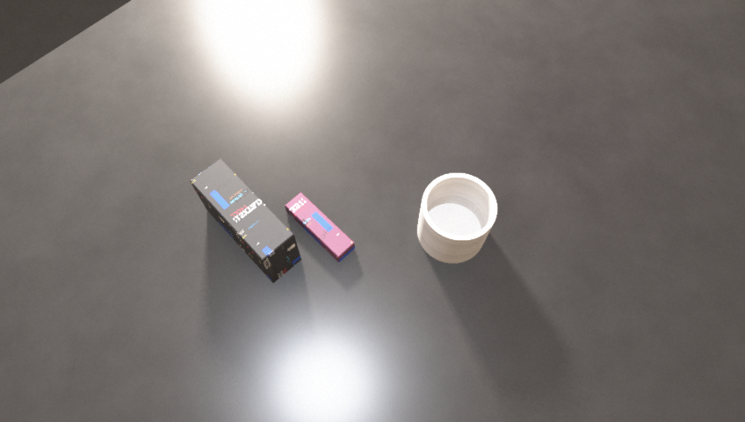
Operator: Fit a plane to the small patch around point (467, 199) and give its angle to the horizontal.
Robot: 89 deg
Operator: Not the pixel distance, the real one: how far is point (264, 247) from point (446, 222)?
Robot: 175 mm
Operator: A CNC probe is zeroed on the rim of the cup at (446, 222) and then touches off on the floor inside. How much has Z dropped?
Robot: 50 mm
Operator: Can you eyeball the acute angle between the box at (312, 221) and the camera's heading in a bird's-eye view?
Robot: 46 deg
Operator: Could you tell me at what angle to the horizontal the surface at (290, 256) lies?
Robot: 90 deg
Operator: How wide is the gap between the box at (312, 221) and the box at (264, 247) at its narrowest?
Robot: 21 mm
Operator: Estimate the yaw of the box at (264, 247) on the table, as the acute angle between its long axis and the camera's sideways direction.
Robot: 47 deg
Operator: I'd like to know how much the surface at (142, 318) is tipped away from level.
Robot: 0 deg
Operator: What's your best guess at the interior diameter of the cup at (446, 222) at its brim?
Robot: 57 mm
